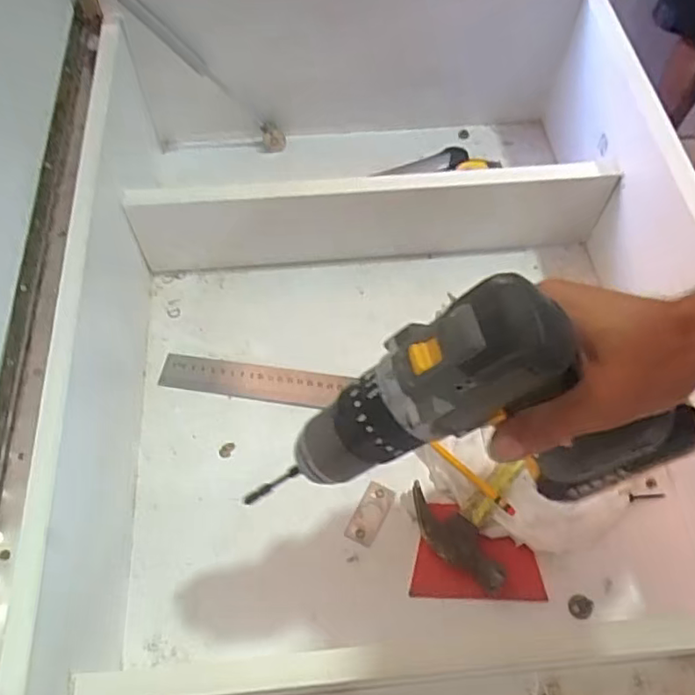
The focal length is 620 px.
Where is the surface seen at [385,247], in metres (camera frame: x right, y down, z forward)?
(0.041, -0.109, 0.681)

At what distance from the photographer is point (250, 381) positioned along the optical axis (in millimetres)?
609

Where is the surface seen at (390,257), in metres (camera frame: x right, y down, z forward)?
(0.047, -0.099, 0.692)

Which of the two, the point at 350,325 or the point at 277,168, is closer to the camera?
the point at 350,325

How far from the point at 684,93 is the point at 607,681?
1369 mm

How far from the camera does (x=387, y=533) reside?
532mm

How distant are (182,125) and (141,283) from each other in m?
0.217

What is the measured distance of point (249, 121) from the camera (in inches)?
29.79

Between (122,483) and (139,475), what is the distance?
0.017 meters

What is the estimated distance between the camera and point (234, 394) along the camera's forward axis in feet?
1.981

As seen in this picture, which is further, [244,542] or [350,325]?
[350,325]

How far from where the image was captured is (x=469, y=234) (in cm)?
67.9

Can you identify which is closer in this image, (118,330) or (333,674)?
(333,674)

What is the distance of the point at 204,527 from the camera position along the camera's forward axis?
1.754ft

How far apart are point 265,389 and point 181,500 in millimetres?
132

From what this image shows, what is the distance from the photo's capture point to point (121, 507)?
1.741 ft

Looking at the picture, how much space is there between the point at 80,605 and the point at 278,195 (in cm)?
39.9

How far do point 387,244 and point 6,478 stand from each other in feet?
1.425

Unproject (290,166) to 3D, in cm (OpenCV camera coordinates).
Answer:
(-7.2, -22.5, 78.8)

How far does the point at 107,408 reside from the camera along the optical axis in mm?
570

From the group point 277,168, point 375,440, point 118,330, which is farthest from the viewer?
point 277,168

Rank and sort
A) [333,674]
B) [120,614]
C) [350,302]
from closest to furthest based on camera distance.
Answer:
[333,674], [120,614], [350,302]

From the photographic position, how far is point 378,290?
678mm
